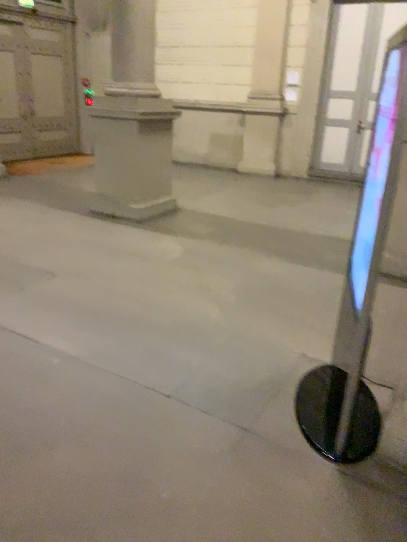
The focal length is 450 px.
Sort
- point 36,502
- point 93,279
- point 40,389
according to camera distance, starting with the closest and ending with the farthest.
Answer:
point 36,502
point 40,389
point 93,279

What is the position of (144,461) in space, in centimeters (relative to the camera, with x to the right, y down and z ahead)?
(-26, 88, 203)

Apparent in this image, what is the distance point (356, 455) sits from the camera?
212 cm

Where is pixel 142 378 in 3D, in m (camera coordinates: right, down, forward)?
(-0.35, 0.66, 2.62)

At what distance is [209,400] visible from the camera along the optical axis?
97.3 inches

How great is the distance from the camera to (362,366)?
217cm

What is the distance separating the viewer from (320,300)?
3.75 metres

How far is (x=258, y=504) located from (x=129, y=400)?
0.89 metres

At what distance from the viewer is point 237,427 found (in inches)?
89.6

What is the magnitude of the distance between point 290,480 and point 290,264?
2781 mm

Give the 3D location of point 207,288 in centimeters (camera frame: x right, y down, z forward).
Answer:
(4, 20, 391)

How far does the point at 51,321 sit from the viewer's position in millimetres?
3213

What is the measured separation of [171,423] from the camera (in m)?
2.28

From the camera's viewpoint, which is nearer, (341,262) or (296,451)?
(296,451)

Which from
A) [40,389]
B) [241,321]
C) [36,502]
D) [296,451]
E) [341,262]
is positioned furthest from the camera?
[341,262]

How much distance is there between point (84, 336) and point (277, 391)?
133 cm

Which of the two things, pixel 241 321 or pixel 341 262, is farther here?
pixel 341 262

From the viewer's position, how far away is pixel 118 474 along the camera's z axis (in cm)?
196

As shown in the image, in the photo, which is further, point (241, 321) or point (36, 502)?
point (241, 321)

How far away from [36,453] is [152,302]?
167 cm

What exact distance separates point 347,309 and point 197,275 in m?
1.37

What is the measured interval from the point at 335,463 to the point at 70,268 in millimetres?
2904

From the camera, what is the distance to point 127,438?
2.16 meters
